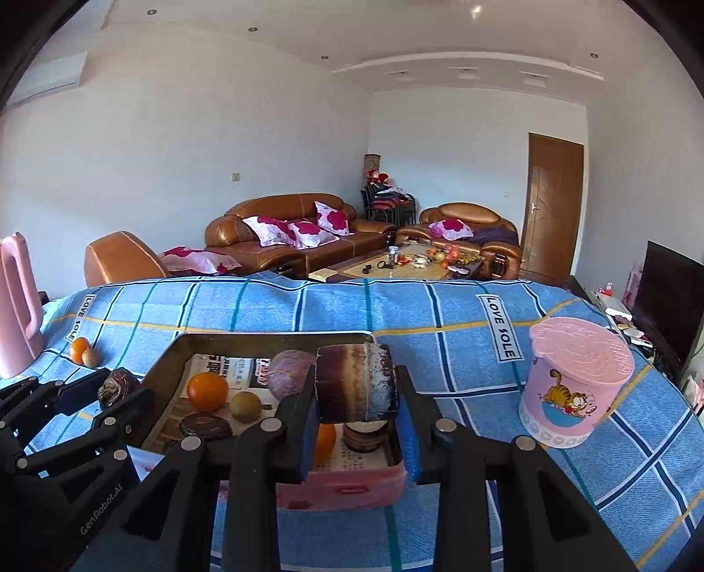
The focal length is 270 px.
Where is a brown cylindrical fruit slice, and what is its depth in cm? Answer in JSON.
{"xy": [354, 382], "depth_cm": 9.8}
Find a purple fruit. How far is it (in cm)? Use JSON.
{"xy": [286, 374], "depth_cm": 20.2}
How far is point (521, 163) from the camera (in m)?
3.066
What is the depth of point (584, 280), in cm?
272.8
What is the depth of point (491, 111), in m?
2.967
